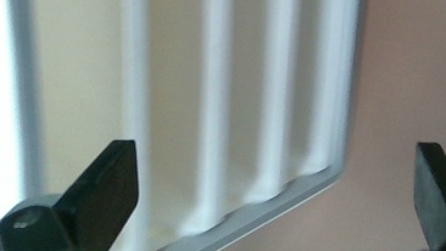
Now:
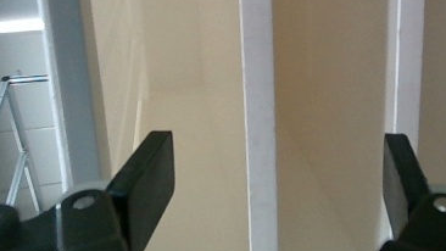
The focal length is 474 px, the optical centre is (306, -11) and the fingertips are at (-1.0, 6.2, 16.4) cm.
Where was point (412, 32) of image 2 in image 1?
[223, 45]
